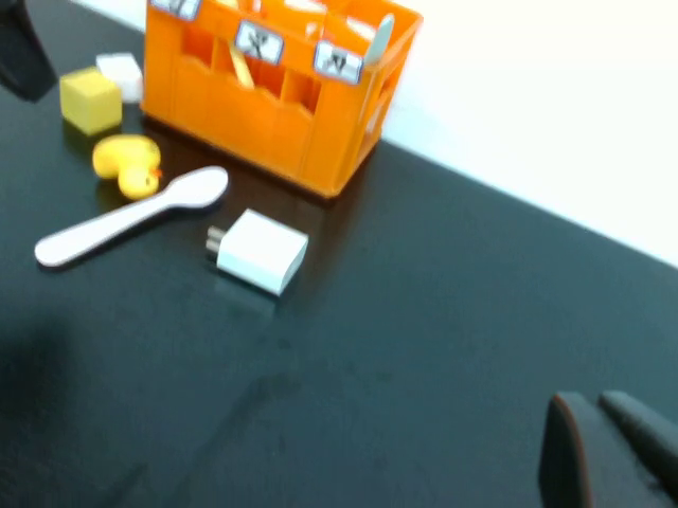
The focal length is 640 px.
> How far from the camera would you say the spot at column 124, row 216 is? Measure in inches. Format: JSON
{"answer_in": 19.2}
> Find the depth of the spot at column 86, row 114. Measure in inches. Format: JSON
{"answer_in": 22.0}
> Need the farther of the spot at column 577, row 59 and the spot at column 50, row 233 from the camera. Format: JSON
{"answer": "spot at column 577, row 59"}
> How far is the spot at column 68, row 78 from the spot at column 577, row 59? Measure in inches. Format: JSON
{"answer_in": 17.5}
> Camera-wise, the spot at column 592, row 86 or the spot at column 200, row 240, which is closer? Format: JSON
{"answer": "spot at column 200, row 240"}
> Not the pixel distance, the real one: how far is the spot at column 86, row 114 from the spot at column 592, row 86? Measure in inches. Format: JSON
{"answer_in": 17.7}
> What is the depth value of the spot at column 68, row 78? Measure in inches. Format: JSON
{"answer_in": 21.9}
